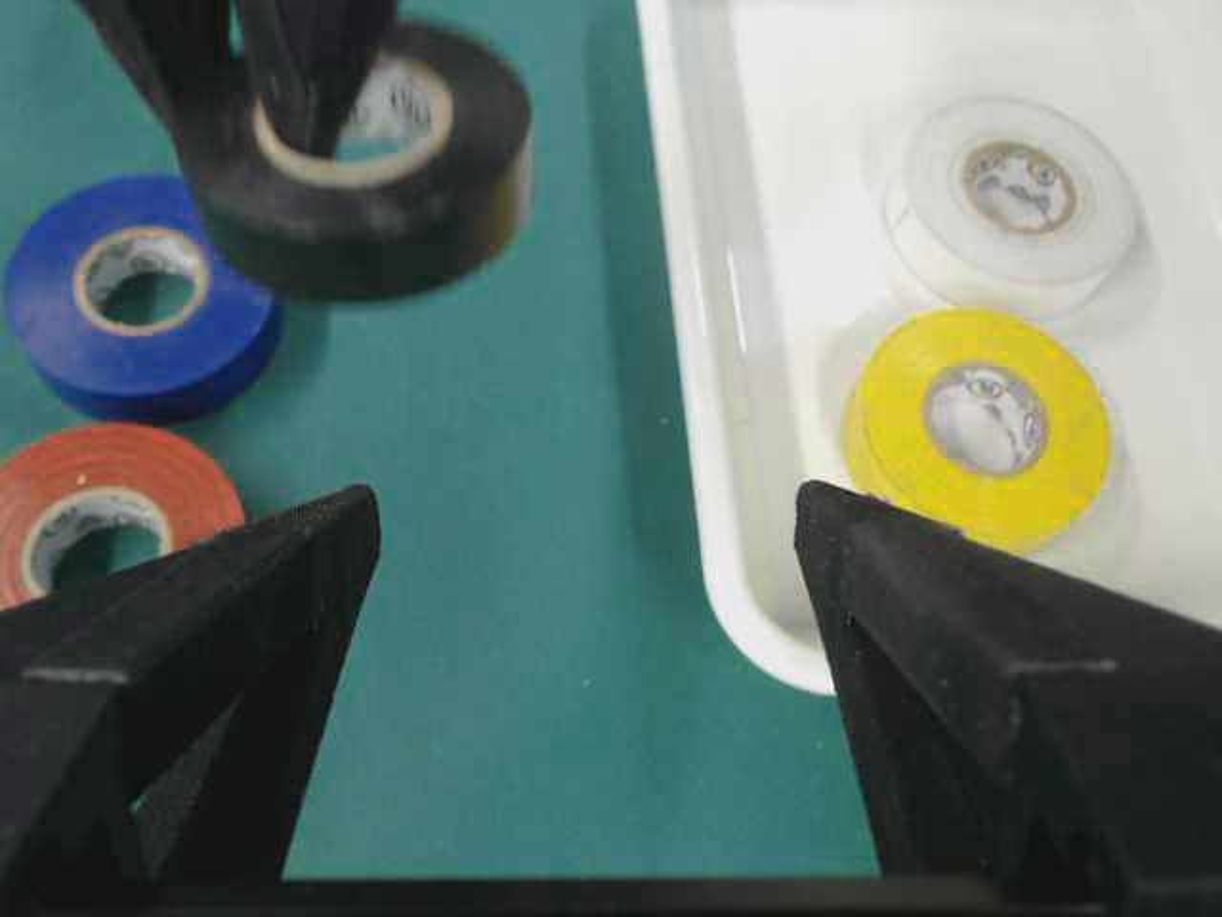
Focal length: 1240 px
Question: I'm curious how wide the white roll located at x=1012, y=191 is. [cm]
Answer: 7.5 centimetres

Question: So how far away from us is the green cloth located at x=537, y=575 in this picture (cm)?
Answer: 33.7 centimetres

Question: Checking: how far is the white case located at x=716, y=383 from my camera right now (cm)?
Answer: 32.8 centimetres

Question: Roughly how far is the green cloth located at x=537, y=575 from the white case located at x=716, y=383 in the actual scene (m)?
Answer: 0.071 metres

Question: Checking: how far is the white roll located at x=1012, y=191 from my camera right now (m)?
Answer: 0.396 metres

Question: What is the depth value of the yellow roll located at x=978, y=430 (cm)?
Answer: 36.1 centimetres

